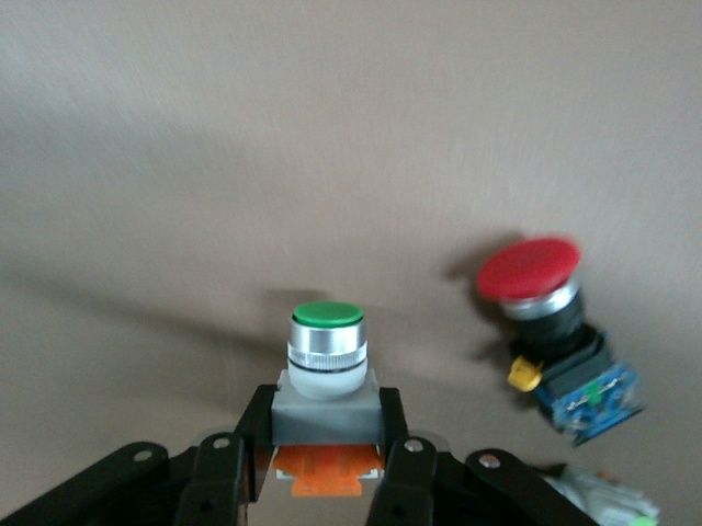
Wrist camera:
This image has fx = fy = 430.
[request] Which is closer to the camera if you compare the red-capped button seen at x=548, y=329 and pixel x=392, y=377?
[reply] The red-capped button seen at x=548, y=329
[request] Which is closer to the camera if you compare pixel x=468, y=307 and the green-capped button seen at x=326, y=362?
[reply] The green-capped button seen at x=326, y=362
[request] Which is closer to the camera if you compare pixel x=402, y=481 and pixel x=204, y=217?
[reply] Pixel x=402, y=481
